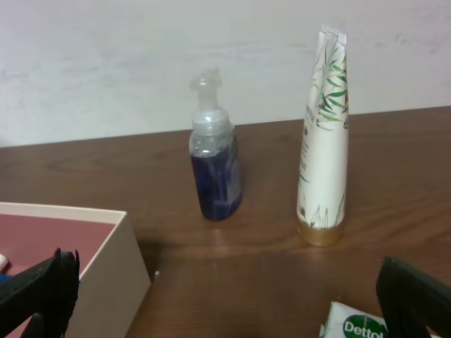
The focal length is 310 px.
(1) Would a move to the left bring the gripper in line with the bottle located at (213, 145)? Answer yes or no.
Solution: yes
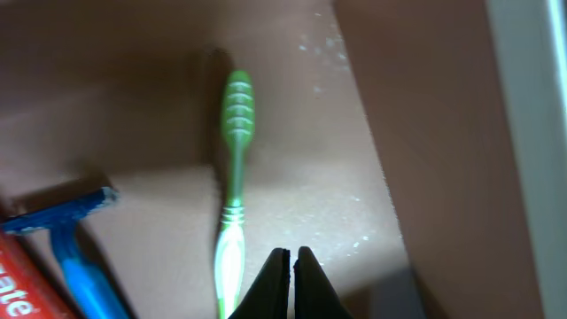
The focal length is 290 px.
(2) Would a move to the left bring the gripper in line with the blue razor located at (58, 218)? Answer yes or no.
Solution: yes
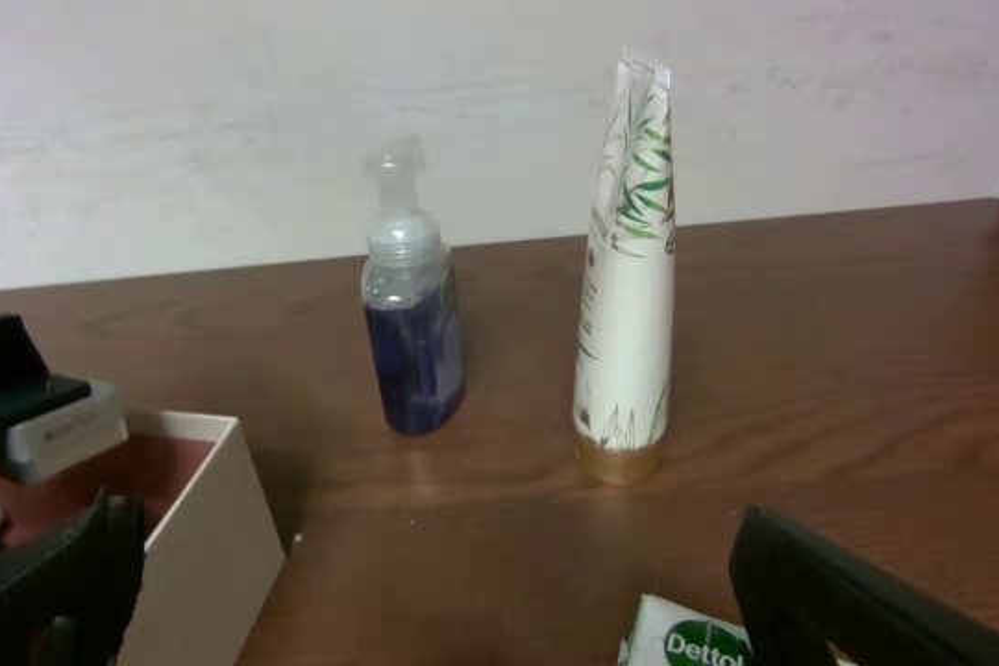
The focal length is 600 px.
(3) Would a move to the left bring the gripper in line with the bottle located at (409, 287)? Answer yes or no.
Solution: yes
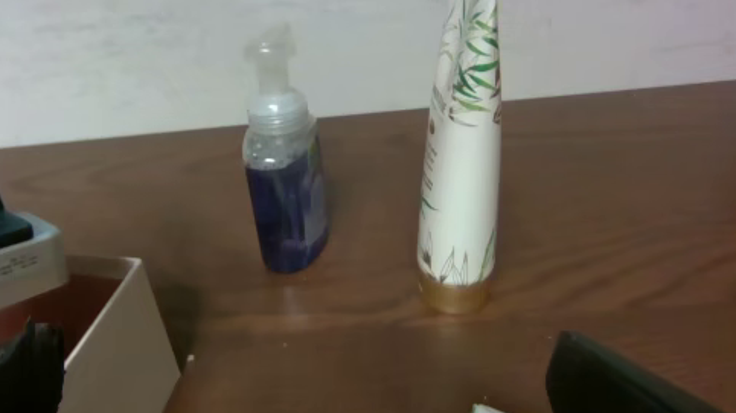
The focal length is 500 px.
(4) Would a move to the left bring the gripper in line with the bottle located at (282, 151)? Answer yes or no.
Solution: yes
